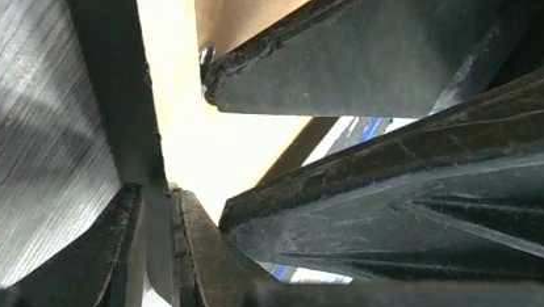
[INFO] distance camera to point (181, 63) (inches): 4.5
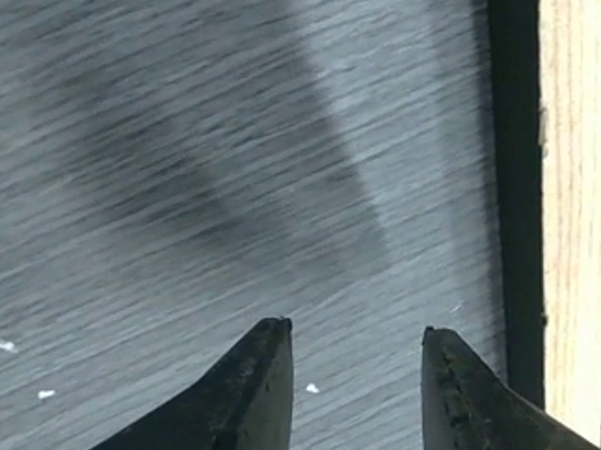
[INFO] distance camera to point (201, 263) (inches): 6.1
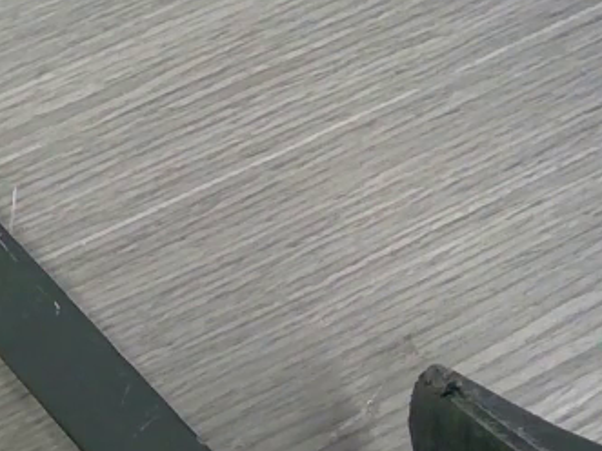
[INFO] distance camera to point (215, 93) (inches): 8.8
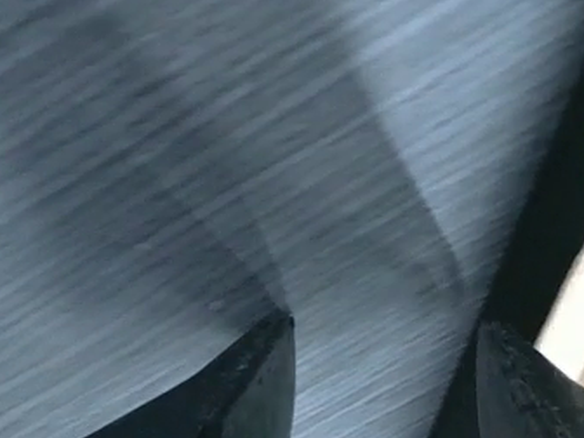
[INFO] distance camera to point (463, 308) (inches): 6.2
